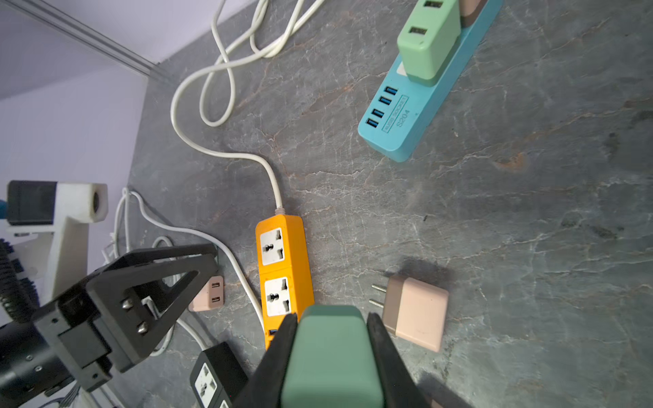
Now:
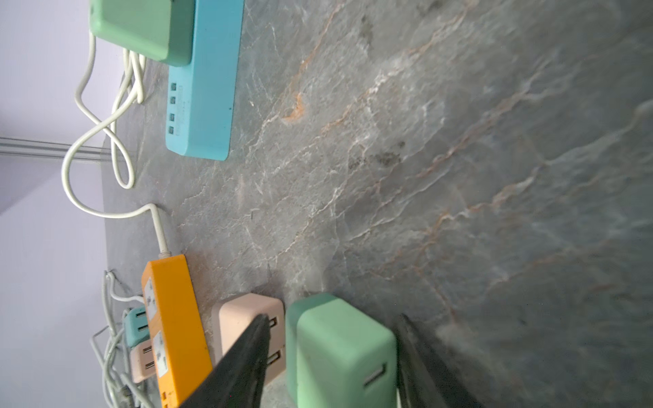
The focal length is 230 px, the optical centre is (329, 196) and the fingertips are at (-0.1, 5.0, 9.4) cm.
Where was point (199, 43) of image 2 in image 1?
[446, 75]
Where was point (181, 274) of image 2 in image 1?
[301, 235]
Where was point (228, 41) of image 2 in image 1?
[453, 78]
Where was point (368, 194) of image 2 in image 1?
[575, 248]
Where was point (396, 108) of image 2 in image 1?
[623, 205]
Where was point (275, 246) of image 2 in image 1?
[451, 250]
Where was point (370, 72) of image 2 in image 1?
[606, 172]
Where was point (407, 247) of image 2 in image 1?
[603, 293]
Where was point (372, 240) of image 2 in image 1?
[570, 279]
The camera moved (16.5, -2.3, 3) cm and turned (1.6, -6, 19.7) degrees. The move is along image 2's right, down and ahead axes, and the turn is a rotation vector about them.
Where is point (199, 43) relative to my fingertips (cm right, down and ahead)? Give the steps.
In image 1: (446, 75)
Lens distortion: small
Corrected for the turn = (446, 75) rotated by (-1.6, 6, -19.7) degrees = (426, 40)
Disparity in x = 426 - 199 = 227 px
Pixels from centre = 426 - 329 = 97 px
Depth = (focal length * move right - pixels from centre * move ahead) / disparity = (230 * 16.5 - 97 * 3) / 227 = (3795 - 291) / 227 = 3504 / 227 = 15.4 cm
Right of the camera ≈ -8.7 cm
Down from the camera ≈ -9.6 cm
From the fingertips = (right, down, depth) - fingertips = (-8.7, -9.6, 15.4) - (-0.1, 5.0, 9.4) = (-8.6, -14.6, 6.0) cm
If I closed now, would that point be between the fingertips? no
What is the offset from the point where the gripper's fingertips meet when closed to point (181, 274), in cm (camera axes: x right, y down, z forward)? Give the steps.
In image 1: (301, 235)
Lens distortion: small
Corrected for the turn = (301, 235) rotated by (-1.6, 6, -19.7) degrees = (341, 244)
Disparity in x = 341 - 181 = 160 px
Pixels from centre = 341 - 329 = 12 px
Depth = (focal length * move right - pixels from centre * move ahead) / disparity = (230 * 16.5 - 12 * 3) / 160 = (3795 - 36) / 160 = 3759 / 160 = 23.5 cm
Right of the camera ≈ -15.2 cm
Down from the camera ≈ 7.5 cm
From the fingertips = (right, down, depth) - fingertips = (-15.2, 7.5, 23.5) - (-0.1, 5.0, 9.4) = (-15.1, 2.5, 14.1) cm
If I closed now, would that point be between the fingertips? no
